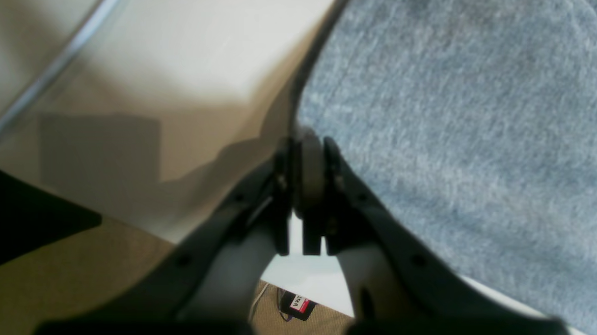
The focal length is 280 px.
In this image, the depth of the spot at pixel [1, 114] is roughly 12.7 cm.
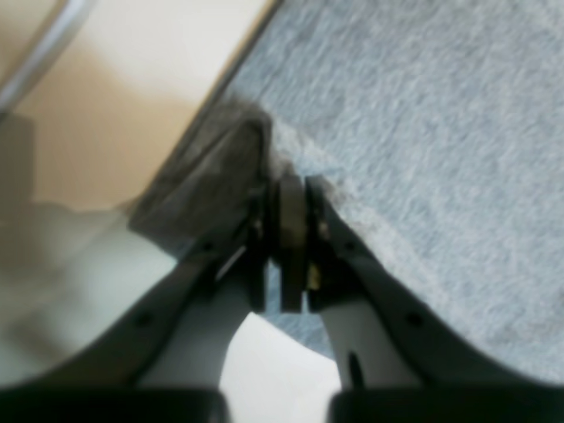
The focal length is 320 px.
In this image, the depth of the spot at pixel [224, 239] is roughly 8.8 cm.
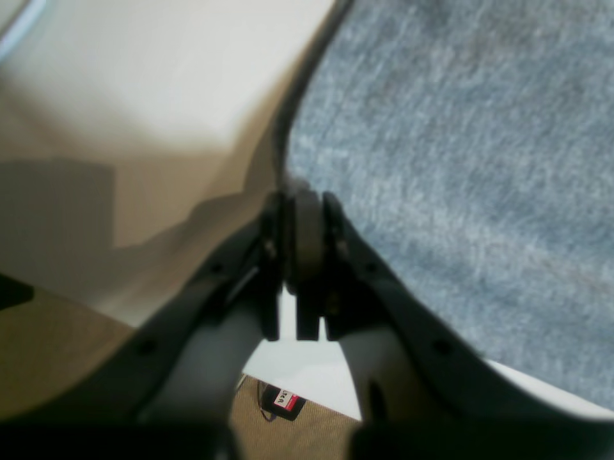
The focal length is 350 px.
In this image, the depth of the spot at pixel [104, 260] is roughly 13.4 cm.
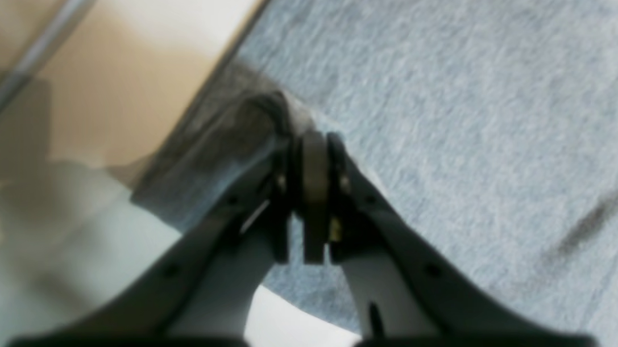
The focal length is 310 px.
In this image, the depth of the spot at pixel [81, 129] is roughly 12.8 cm.
